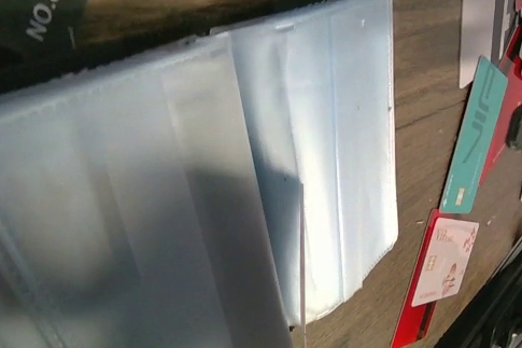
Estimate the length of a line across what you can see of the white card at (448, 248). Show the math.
True size ≈ 5.4 cm
Edges: (432, 301), (458, 220)
Size in pixels = sqrt((458 - 432)^2 + (301 - 220)^2) = 85 px
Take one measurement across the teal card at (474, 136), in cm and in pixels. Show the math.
True size ≈ 8.6 cm
Edges: (454, 212), (494, 66)
Size in pixels = sqrt((494 - 454)^2 + (212 - 66)^2) = 151 px
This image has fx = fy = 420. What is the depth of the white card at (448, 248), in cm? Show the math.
Distance from the camera = focal length * true size / size in pixels = 420 * 5.4 / 85 = 26.7 cm
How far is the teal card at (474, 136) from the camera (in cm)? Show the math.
Distance from the camera = focal length * true size / size in pixels = 420 * 8.6 / 151 = 23.9 cm
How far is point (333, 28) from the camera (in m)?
0.112
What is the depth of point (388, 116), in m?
0.146
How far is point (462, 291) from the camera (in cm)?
32.7
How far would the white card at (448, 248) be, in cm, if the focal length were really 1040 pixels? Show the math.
Distance from the camera = focal length * true size / size in pixels = 1040 * 5.4 / 85 = 66.1 cm
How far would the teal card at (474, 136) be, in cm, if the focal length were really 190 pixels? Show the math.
Distance from the camera = focal length * true size / size in pixels = 190 * 8.6 / 151 = 10.8 cm
